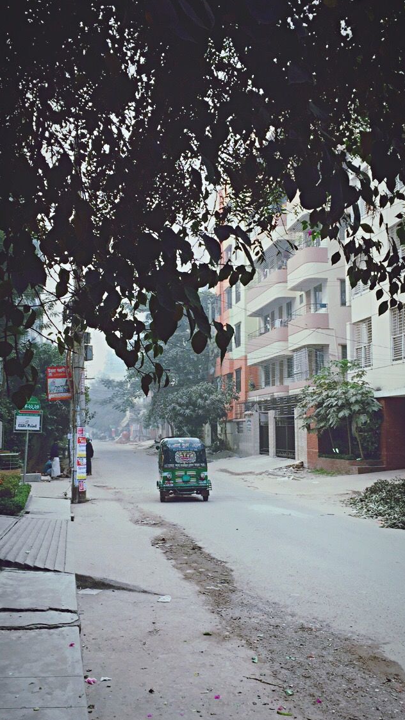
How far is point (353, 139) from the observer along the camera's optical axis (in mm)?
5533

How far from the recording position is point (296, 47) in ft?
10.2

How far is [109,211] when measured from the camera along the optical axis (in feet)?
15.4

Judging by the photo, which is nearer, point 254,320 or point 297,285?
point 297,285

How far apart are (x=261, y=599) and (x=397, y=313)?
18.7 m

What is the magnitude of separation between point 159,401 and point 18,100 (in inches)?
1890

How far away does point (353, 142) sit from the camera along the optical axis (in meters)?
5.44

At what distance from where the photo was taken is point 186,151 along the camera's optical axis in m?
4.80

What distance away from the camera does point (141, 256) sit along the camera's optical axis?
10.2 feet

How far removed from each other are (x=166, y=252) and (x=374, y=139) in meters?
1.06

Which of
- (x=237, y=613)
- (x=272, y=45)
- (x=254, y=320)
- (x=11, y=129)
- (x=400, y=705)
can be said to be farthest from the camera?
(x=254, y=320)

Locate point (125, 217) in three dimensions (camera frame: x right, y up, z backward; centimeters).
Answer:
(-42, 78, -369)

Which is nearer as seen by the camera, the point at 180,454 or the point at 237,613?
the point at 237,613

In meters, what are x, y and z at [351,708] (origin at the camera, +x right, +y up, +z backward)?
(1.08, -2.52, -4.87)

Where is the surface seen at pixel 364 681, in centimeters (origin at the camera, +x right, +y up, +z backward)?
(131, -259, -544)

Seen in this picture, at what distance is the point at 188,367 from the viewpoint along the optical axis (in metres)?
55.5

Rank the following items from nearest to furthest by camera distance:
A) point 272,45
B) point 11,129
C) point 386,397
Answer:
point 272,45 < point 11,129 < point 386,397

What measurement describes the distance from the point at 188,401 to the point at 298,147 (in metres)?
45.2

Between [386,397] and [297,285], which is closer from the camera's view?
[386,397]

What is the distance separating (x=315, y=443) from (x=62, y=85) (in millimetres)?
27782

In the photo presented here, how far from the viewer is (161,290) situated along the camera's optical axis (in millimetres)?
3027

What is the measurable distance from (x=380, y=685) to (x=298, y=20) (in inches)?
190

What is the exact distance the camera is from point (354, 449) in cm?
2985
